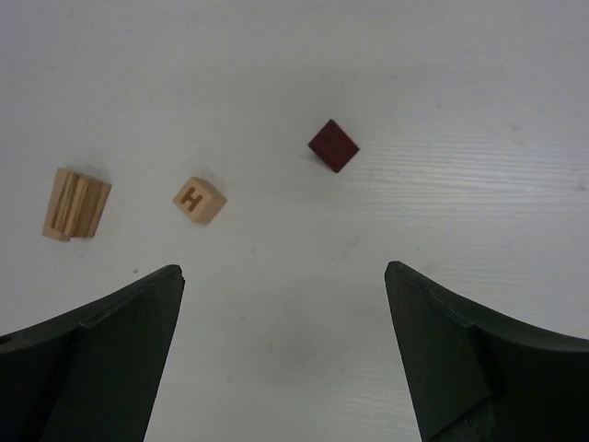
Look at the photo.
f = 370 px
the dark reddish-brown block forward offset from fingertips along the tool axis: 6.5 inches.
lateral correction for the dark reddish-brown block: Right.
